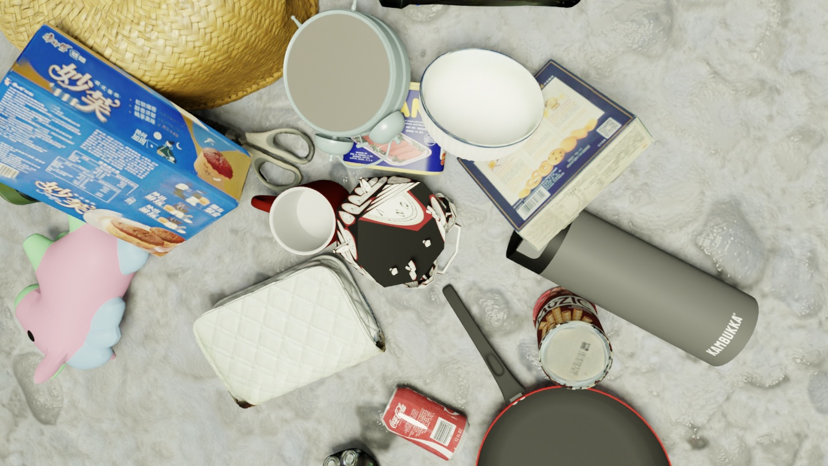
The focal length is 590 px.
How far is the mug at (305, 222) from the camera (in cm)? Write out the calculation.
Edge pixels: (252, 199), (346, 199)
Physical size across the line of sight ≈ 10.4 cm
Apparent size = 346 − 252 = 94 px
Distance from the camera = focal length × physical size ÷ apparent size = 590 × 10.4 ÷ 94 = 65.3 cm
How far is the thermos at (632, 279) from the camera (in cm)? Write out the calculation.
Edge pixels: (512, 232), (740, 351)
Physical size across the line of sight ≈ 26.6 cm
Apparent size = √((740 − 512)² + (351 − 232)²) = 257 px
Distance from the camera = focal length × physical size ÷ apparent size = 590 × 26.6 ÷ 257 = 61.1 cm
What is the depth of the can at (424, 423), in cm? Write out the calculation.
Edge pixels: (386, 404), (459, 442)
Physical size across the line of sight ≈ 9.6 cm
Apparent size = √((459 − 386)² + (442 − 404)²) = 82 px
Distance from the camera = focal length × physical size ÷ apparent size = 590 × 9.6 ÷ 82 = 69.1 cm
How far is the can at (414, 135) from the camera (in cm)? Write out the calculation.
Edge pixels: (340, 157), (445, 157)
Physical size across the line of sight ≈ 11.3 cm
Apparent size = 445 − 340 = 105 px
Distance from the camera = focal length × physical size ÷ apparent size = 590 × 11.3 ÷ 105 = 63.5 cm
